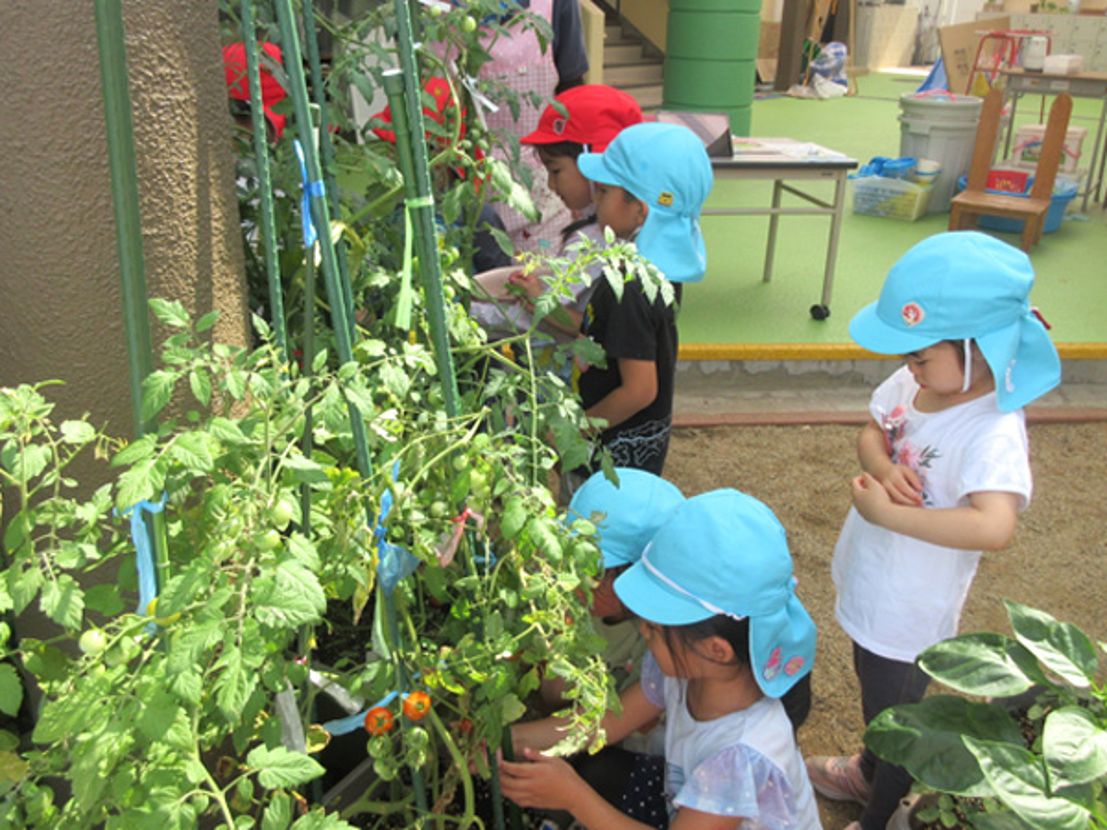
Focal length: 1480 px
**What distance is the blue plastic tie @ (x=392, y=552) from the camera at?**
1.78 meters

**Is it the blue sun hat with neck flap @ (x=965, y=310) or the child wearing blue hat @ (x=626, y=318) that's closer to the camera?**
the blue sun hat with neck flap

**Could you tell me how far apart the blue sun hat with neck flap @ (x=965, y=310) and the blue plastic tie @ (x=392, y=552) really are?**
0.99 meters

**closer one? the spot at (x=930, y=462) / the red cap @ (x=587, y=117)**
the spot at (x=930, y=462)

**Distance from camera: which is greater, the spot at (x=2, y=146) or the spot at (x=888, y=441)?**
the spot at (x=888, y=441)

